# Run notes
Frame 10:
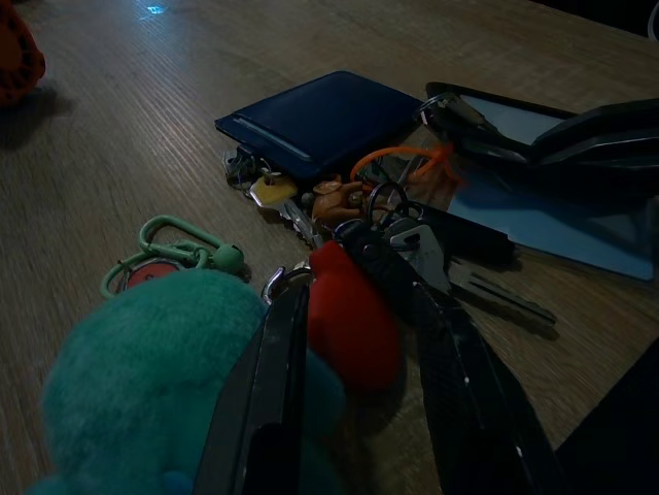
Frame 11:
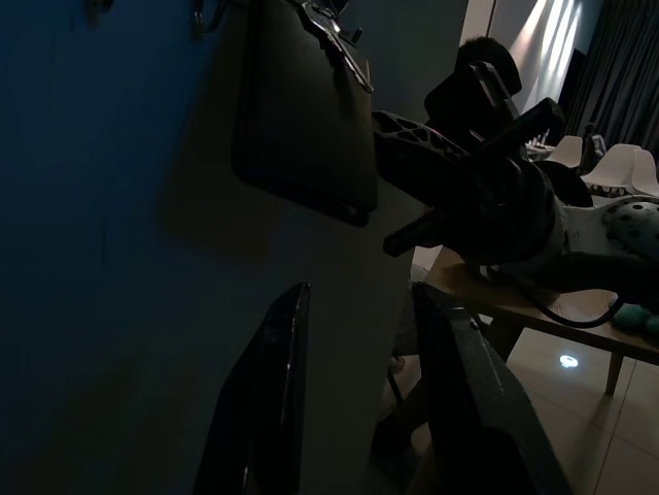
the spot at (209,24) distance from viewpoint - 0.199 m.
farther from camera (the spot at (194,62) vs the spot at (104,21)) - The spot at (194,62).
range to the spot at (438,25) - 0.341 m.
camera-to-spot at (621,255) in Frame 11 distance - 0.271 m.
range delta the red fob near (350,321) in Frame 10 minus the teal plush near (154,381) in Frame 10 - 0.037 m.
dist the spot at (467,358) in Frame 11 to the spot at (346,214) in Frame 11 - 0.121 m.
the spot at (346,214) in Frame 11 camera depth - 0.190 m.
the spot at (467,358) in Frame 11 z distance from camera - 0.076 m.
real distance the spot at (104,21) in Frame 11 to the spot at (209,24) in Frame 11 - 0.049 m.
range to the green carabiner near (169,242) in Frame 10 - 0.194 m.
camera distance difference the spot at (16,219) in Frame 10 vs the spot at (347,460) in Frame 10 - 0.079 m.
